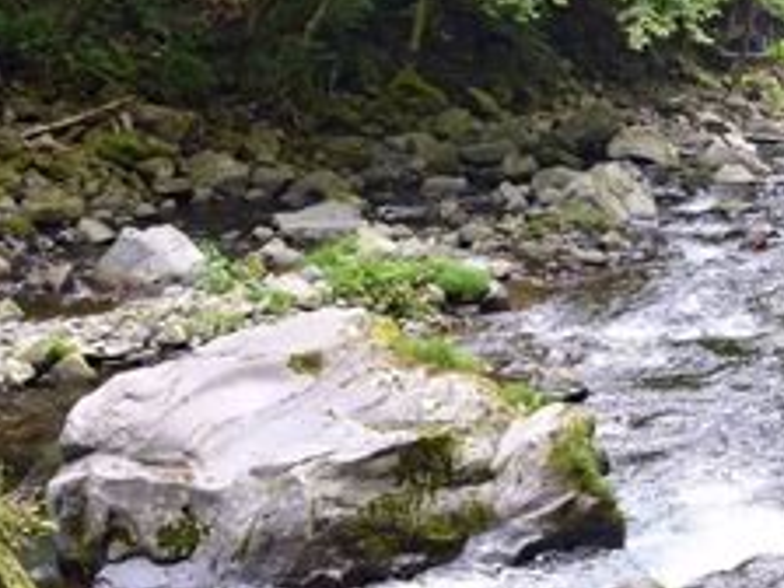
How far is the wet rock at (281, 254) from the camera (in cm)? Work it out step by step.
Opposite edges: (257, 253), (303, 253)
Real size ≈ 34.7 cm
Apparent size = 303 - 257 = 46 px
Focal length ≈ 1440 px
Distance from the camera = focal length * real size / apparent size = 1440 * 34.7 / 46 = 1086.3 cm
